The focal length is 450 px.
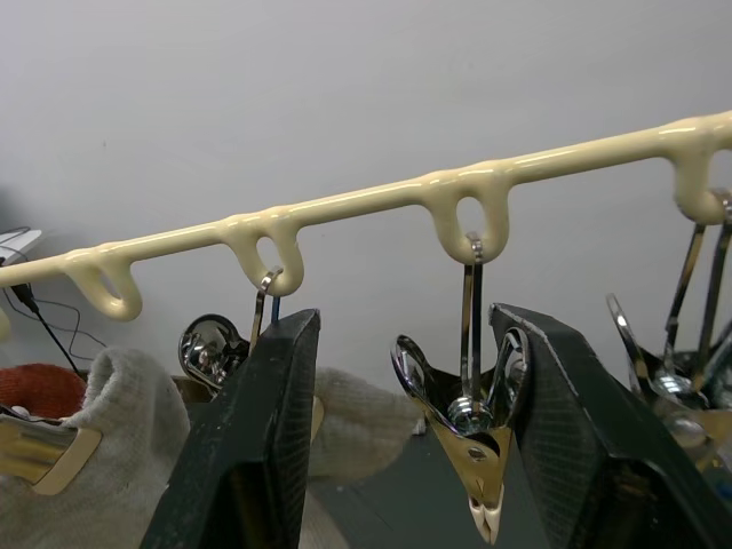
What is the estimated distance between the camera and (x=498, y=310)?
0.10 meters

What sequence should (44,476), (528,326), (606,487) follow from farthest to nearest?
(44,476) > (528,326) > (606,487)

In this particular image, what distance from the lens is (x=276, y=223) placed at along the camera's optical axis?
0.366 feet

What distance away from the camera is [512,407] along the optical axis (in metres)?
0.09

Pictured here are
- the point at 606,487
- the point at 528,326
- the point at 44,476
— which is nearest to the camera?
the point at 606,487

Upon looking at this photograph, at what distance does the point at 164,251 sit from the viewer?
0.388 feet

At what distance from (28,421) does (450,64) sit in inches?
29.98

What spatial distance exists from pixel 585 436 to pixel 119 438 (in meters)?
0.13

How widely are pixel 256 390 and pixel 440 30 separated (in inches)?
30.57

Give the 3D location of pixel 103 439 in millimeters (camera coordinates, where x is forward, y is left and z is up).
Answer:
(132, 79, -50)

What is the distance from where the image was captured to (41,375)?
0.14m

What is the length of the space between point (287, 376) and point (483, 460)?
63mm

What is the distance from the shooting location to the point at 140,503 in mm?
139

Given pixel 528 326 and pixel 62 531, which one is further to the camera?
pixel 62 531

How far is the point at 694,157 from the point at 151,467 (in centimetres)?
17.1

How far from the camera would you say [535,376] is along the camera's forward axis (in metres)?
0.08

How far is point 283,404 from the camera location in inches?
2.64

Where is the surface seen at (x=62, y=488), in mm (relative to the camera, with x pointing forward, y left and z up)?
(126, 87, -62)

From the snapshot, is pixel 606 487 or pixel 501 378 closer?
pixel 606 487

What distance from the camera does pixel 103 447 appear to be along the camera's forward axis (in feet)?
0.43

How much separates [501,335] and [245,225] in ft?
0.22

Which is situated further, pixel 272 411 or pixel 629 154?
pixel 629 154

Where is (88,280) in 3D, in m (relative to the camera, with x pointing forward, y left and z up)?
(0.124, 0.078, -0.003)
